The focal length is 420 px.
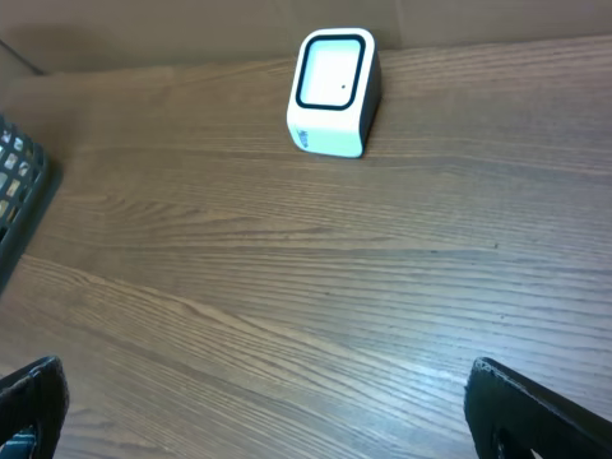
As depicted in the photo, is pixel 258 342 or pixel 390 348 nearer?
pixel 390 348

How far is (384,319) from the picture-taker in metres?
0.421

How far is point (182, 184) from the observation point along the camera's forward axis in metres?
0.579

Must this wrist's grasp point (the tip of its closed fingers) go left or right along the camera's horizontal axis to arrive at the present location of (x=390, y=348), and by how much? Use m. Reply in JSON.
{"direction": "right", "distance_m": 0.090}

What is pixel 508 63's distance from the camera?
48.4cm

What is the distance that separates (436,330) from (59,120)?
761 millimetres

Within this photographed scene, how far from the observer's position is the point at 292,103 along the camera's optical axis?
480 mm

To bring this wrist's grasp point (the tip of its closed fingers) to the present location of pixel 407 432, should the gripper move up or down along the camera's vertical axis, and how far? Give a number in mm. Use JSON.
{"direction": "down", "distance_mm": 147}

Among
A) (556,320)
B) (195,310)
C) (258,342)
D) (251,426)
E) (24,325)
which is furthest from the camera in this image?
(24,325)

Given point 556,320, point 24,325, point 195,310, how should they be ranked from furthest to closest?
point 24,325 > point 195,310 > point 556,320

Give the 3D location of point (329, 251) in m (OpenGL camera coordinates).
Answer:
(0.025, -0.025, -0.467)

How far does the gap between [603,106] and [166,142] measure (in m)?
0.543

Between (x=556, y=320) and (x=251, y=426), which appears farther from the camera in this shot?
(x=251, y=426)

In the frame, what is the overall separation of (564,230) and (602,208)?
3.7 cm

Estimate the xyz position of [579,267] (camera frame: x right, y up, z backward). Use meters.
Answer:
(0.238, -0.033, -0.386)

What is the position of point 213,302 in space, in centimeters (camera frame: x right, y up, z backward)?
(-11.2, -8.8, -49.1)

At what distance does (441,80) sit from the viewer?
1.654 ft

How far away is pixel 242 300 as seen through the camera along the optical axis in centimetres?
47.9

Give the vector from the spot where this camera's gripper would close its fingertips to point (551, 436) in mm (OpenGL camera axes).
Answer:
(50, 1, 23)

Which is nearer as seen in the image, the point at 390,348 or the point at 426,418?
the point at 426,418

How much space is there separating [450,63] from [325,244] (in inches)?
10.42

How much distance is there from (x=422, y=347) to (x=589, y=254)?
6.53 inches

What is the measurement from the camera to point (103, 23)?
0.662 metres

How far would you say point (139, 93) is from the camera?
27.43 inches

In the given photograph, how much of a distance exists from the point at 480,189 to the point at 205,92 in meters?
0.427

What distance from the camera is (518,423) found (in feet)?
0.263

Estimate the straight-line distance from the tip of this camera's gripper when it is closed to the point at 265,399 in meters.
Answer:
0.364
